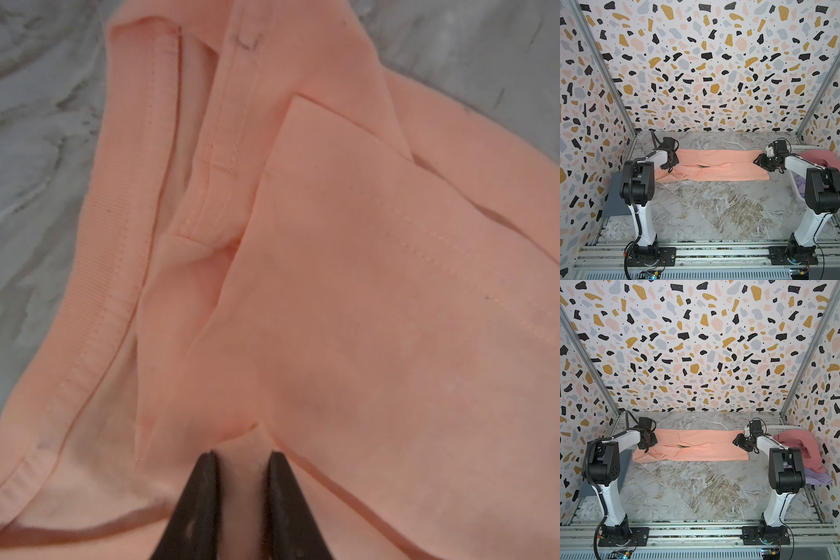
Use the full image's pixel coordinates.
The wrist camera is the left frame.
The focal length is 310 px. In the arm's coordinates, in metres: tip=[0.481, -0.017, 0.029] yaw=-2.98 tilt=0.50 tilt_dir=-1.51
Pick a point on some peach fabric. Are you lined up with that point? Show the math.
Peach fabric: pixel (383, 290)
Spot straight below the gripper: (242, 476)
Gap right in the image ~ 0.049 m
Gap up in the image ~ 0.053 m
Image right, in the arm's axes = (cos(yaw), sin(yaw)) = (cos(-2.98), sin(-2.98)) = (-0.987, -0.161)
Image up, in the arm's axes = (-sin(yaw), cos(yaw)) = (0.161, -0.987)
Move = gap right * image right + gap up * image up = 0.049 * (-0.987, -0.161) + 0.053 * (0.161, -0.987) = (-0.040, -0.060) m
Goal = tip + move = (0.481, -0.017) + (-0.040, -0.060) = (0.441, -0.077) m
Distance to move = sqrt((-0.040)**2 + (-0.060)**2) = 0.072 m
Lined up (within 0.02 m)? 0.072 >= 0.02, so no
